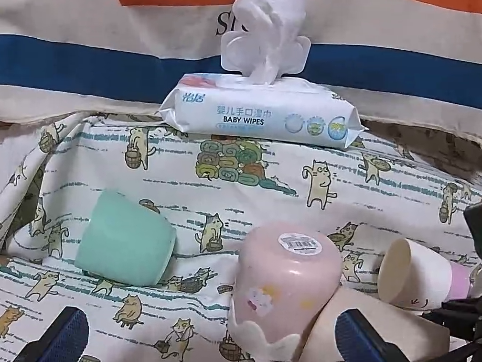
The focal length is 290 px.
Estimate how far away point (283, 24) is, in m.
0.24
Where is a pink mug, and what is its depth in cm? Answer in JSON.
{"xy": [282, 283], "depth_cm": 19.2}
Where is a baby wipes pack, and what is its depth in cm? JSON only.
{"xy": [258, 116], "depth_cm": 27.3}
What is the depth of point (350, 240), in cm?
33.2
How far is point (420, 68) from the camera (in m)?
0.27
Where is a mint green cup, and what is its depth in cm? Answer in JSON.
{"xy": [125, 250], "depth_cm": 27.6}
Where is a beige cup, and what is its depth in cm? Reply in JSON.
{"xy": [325, 336], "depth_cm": 18.0}
